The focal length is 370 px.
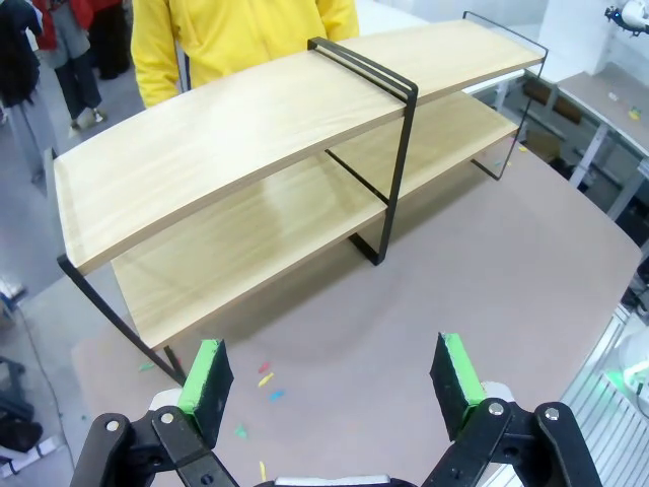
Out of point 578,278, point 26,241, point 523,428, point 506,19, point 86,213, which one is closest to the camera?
point 523,428

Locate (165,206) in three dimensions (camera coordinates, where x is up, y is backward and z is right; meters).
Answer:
(0.039, -0.315, -0.145)

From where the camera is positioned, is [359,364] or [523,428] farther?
[359,364]

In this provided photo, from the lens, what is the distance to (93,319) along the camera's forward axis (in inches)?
58.71

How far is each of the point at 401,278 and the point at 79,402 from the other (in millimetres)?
1481

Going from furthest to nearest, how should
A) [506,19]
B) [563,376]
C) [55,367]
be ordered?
[506,19] → [55,367] → [563,376]

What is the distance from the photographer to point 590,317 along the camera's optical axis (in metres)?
0.60

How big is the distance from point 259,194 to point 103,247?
309 millimetres

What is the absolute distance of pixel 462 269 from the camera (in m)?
0.68

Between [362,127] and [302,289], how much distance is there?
1.114 feet

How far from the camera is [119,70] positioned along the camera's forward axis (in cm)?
273.7

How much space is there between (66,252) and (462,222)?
708mm

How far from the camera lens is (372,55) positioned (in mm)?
491

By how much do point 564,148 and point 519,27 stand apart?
39.22 inches

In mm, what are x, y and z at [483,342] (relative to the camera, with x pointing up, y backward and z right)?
(-163, -588, 277)

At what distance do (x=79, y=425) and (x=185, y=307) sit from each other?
1327mm

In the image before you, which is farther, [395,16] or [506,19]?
[506,19]

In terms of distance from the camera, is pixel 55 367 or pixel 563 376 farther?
pixel 55 367

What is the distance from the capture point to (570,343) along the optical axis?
0.58 meters

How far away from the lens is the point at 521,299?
2.082ft

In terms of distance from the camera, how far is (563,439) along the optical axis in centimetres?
7.3

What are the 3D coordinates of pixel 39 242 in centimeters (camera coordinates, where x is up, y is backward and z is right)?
(3.6, -175.1, -172.3)

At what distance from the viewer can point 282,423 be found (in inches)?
20.23
